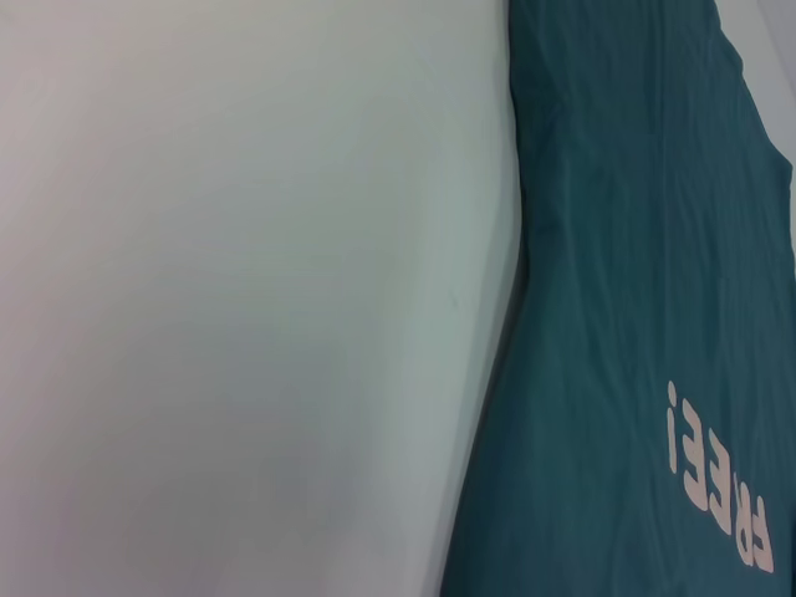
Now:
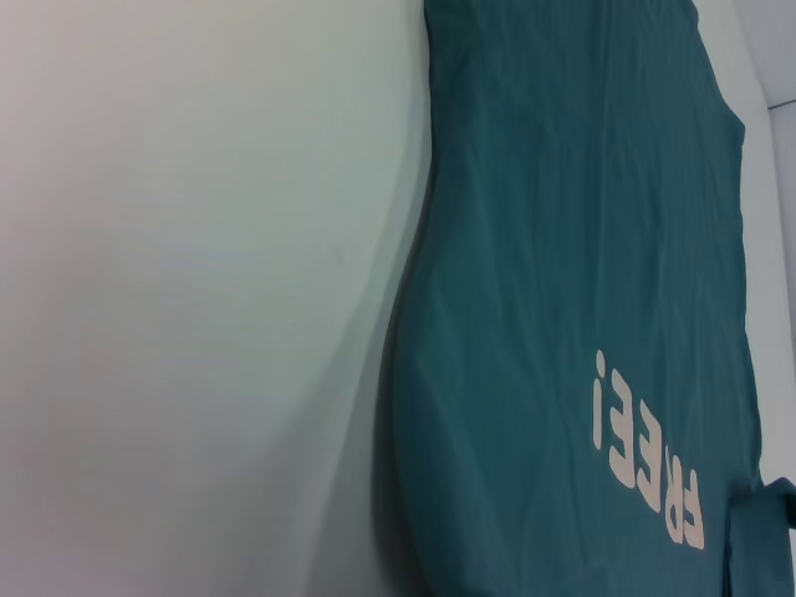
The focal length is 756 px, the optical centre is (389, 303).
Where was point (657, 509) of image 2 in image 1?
[728, 531]
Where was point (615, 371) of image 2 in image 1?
[685, 401]
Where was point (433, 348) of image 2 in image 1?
[537, 378]
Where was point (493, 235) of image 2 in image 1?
[577, 278]
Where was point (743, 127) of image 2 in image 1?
[790, 166]
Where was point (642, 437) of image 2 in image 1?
[712, 463]
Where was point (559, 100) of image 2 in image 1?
[624, 153]
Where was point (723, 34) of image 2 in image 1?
[766, 78]
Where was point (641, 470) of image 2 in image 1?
[712, 495]
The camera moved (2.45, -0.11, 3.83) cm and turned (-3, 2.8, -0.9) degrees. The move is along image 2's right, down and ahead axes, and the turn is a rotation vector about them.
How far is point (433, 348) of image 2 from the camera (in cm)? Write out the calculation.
Match in image 1: (537, 378)
Lens distortion: small
With the camera's turn undone = (537, 378) rotated by (3, -2.8, 0.9) degrees = (498, 340)
Disparity in x = 498 - 433 = 65 px
Pixels from centre = 498 - 389 = 109 px
Depth = (focal length * move right - pixels from centre * move ahead) / disparity = (756 * 2.45 - 109 * 3.83) / 65 = (1852.2 - 417.47) / 65 = 1434.73 / 65 = 22.1 cm
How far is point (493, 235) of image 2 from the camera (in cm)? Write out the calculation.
Match in image 1: (577, 278)
Lens distortion: small
With the camera's turn undone = (577, 278) rotated by (3, -2.8, 0.9) degrees = (539, 241)
Disparity in x = 539 - 493 = 46 px
Pixels from centre = 539 - 389 = 150 px
Depth = (focal length * move right - pixels from centre * move ahead) / disparity = (756 * 2.45 - 150 * 3.83) / 46 = (1852.2 - 574.5) / 46 = 1277.7 / 46 = 27.8 cm
